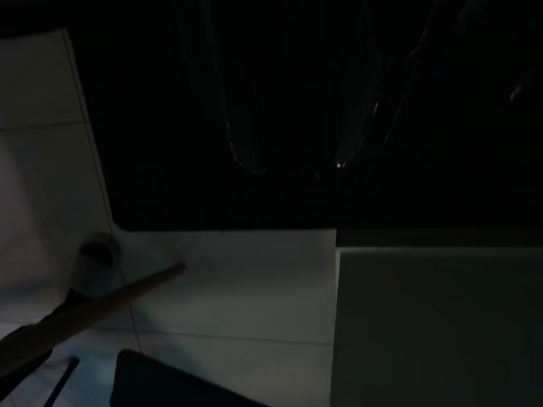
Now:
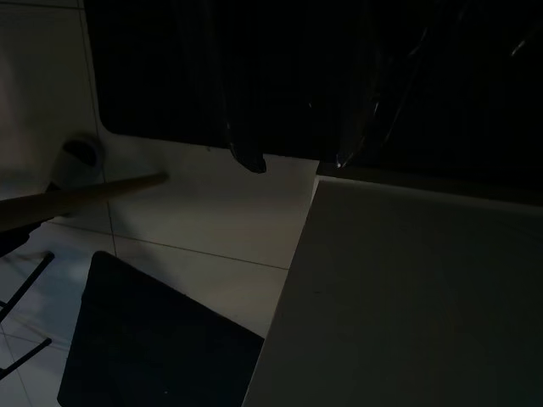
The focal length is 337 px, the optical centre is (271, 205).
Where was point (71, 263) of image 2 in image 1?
[97, 365]
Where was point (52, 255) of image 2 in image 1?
[76, 360]
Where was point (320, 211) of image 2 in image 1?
[348, 293]
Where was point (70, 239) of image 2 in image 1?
[94, 341]
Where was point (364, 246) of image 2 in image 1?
[405, 332]
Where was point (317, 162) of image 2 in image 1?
[334, 232]
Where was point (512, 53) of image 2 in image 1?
[511, 98]
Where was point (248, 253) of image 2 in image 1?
[277, 332]
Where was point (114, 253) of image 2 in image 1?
[140, 349]
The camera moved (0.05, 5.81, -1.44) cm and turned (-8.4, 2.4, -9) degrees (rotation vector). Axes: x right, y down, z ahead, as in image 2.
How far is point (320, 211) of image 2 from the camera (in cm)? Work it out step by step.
In image 1: (348, 293)
Lens distortion: small
Without the rotation = (348, 293) rotated by (8.4, -2.4, 9) degrees = (321, 251)
Disparity in y = 251 - 211 = 40 px
Pixels from centre = 251 - 205 = 46 px
Depth = (focal length * move down - pixels from centre * move ahead) / disparity = (337 * 5.81 - 46 * (-1.44)) / 40 = (1957.97 - (-66.24)) / 40 = 2024.21 / 40 = 50.6 cm
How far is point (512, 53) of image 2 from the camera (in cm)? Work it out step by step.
In image 1: (511, 98)
Lens distortion: small
Without the rotation = (511, 98) rotated by (8.4, -2.4, 9) degrees = (519, 85)
Disparity in y = 85 - 53 = 32 px
Pixels from centre = 85 - 205 = -120 px
Depth = (focal length * move down - pixels from centre * move ahead) / disparity = (337 * 5.81 - (-120) * (-1.44)) / 32 = (1957.97 - 172.8) / 32 = 1785.17 / 32 = 55.8 cm
